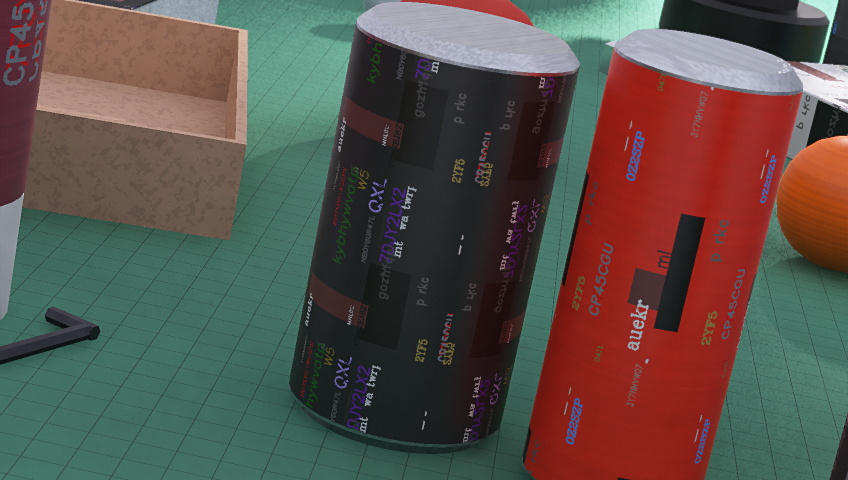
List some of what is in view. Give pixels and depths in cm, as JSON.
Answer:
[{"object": "can", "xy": [431, 225], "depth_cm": 57.3}]

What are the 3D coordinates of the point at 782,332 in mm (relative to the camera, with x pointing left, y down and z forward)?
(-138, 36, 783)

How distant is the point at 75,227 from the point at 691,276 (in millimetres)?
272

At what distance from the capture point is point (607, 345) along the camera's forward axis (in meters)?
0.562

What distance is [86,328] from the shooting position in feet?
2.073

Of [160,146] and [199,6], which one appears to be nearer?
[160,146]

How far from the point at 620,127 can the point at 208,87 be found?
423 millimetres

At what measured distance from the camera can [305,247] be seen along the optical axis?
76.9 centimetres

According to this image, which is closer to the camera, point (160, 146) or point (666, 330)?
point (666, 330)

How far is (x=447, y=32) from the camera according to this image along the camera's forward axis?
0.576m

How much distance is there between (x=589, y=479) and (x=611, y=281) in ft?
0.189

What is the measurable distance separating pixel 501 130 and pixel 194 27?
396mm

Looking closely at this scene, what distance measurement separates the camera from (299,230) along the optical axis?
0.788m

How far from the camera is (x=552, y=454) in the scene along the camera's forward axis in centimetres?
57.8

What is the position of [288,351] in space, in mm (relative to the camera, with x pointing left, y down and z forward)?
(44, 36, 659)

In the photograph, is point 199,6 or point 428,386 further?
point 199,6

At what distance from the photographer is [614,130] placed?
0.555 meters

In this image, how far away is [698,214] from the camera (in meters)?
0.547
